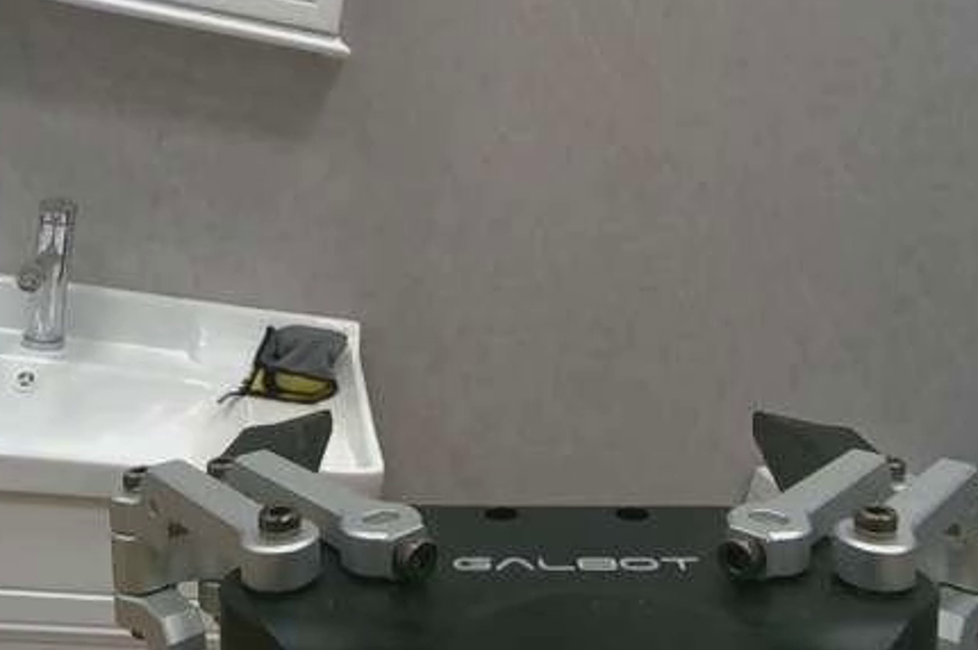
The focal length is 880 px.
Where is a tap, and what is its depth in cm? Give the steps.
Pixel: (44, 273)
Edges: (37, 349), (50, 197)
Span in the image = sqrt((50 - 37)^2 + (349 - 197)^2) = 153 px
Actual span ≈ 19.0 cm
Distance = focal length * actual span / span in the image = 880 * 19.0 / 153 = 109.3 cm
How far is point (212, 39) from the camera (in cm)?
111.5
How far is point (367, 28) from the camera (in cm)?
115.5
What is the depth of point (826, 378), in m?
1.364
